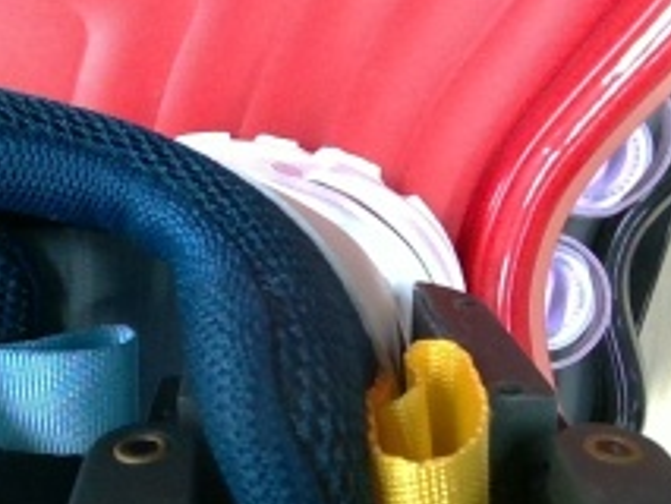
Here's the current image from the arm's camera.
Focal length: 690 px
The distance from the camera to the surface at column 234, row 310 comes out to 7.5 cm.
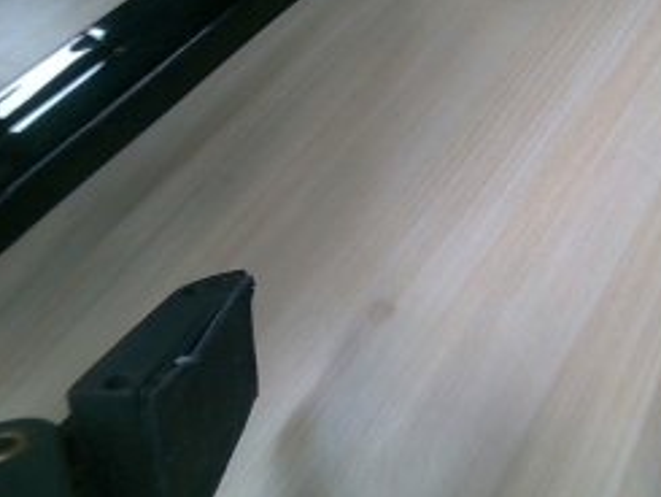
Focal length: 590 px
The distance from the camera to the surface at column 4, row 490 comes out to 5.6 cm.
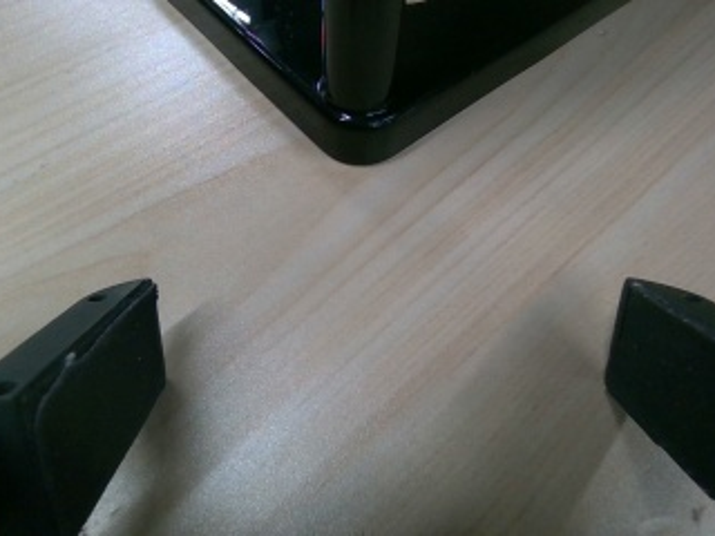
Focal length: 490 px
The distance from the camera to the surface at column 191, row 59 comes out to 13.9 cm.
